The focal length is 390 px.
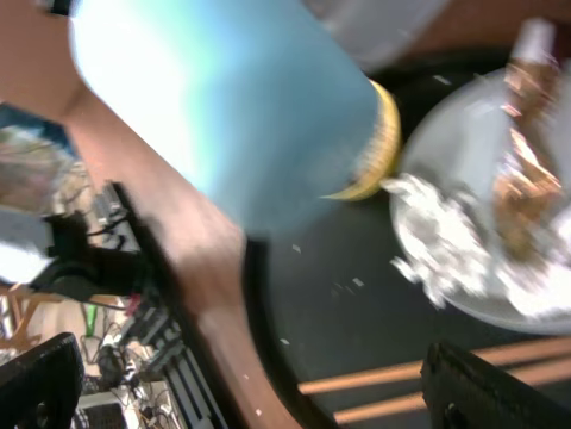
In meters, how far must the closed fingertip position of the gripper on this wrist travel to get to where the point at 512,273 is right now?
0.242

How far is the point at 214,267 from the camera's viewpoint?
482 mm

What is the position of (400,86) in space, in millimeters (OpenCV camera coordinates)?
(110, -124, 384)

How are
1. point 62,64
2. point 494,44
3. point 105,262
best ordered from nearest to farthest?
point 494,44 < point 105,262 < point 62,64

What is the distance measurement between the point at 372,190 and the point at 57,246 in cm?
34.1

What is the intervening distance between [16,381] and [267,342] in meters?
0.348

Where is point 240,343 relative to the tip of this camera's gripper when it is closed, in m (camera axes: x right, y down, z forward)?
(-0.042, 0.111, 0.339)

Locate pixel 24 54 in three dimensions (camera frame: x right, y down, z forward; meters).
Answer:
(-0.533, -0.327, 0.737)

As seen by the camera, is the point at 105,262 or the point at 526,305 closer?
the point at 526,305

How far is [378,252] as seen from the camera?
0.364 metres

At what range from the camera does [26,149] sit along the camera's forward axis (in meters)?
2.912

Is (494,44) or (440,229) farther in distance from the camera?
(494,44)

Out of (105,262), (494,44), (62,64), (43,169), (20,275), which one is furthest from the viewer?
(43,169)

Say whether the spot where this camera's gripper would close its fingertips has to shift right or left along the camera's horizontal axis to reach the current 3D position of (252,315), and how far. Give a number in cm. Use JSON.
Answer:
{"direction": "left", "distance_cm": 2.7}

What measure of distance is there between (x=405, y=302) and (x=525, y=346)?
88mm

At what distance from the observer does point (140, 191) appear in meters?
0.604

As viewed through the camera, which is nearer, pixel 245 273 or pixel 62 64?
pixel 245 273

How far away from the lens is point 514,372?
0.944 feet

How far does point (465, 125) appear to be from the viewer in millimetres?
331

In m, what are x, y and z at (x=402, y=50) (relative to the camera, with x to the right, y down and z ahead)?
(0.115, -0.161, 0.391)

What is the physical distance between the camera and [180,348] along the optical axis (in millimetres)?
454

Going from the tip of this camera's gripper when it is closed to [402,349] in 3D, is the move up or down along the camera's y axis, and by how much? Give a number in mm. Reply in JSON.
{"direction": "down", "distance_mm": 79}

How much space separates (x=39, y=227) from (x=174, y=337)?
0.659 ft

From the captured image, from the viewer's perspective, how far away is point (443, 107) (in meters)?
0.330

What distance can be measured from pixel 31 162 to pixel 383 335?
11.079 feet

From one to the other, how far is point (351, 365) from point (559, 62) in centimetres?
27.6

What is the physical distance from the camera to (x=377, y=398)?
1.099 ft
